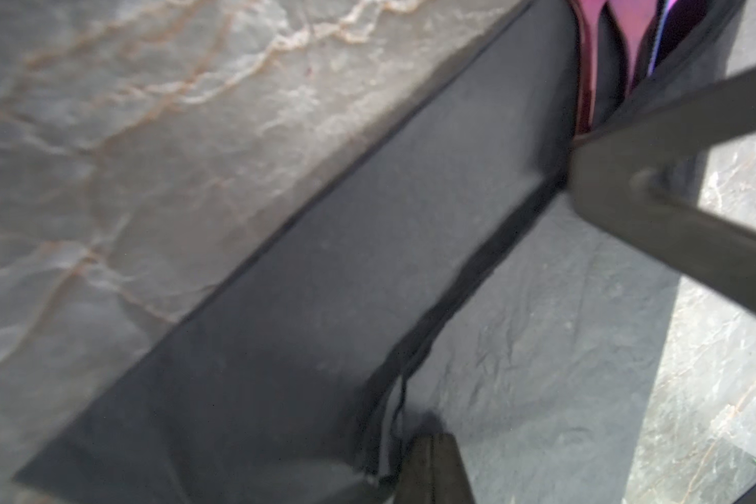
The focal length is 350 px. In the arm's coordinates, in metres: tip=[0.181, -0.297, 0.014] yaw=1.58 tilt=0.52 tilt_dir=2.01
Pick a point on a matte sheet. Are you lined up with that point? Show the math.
Matte sheet: at (226, 448)
Spot straight below the gripper: (420, 457)
Offset right in the picture ≈ -0.045 m
Offset up in the picture ≈ 0.020 m
Picture right, in the arm's axes = (cos(yaw), sin(yaw)) = (cos(1.58), sin(1.58)) = (-0.009, 1.000)
Picture up, in the arm's axes = (-sin(yaw), cos(yaw)) = (-1.000, -0.009)
Move = offset right × picture right + offset up × picture up = -0.045 × (-0.009, 1.000) + 0.020 × (-1.000, -0.009) = (-0.020, -0.045) m
Goal = tip + move = (0.181, -0.297) + (-0.020, -0.045) = (0.161, -0.342) m
Length of the move = √((-0.020)² + (-0.045)²) = 0.049 m
Lined up (within 0.02 m)? 0.049 ≥ 0.02, so no
